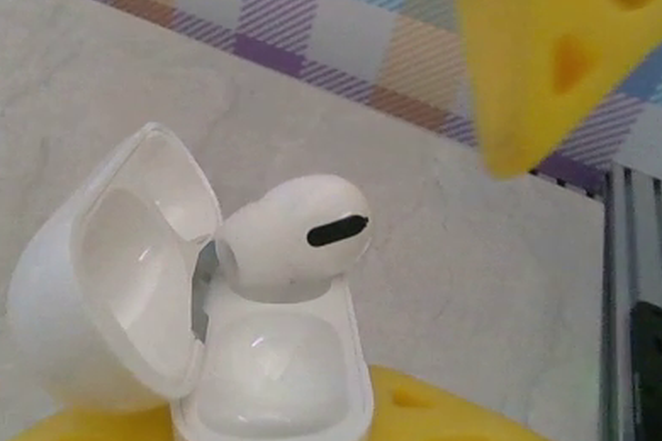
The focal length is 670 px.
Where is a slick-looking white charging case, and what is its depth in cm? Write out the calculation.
Pixel: (263, 385)
Edges: (9, 307), (369, 380)
Size in pixels = sqrt((369 - 9)**2 + (380 - 307)**2) = 367 px
Actual size ~ 3.9 cm
Depth = focal length * actual size / size in pixels = 670 * 3.9 / 367 = 7.1 cm
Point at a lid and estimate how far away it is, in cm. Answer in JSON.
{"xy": [100, 292], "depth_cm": 6.1}
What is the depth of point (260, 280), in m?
0.090
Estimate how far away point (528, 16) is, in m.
0.079
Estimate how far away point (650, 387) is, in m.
0.447
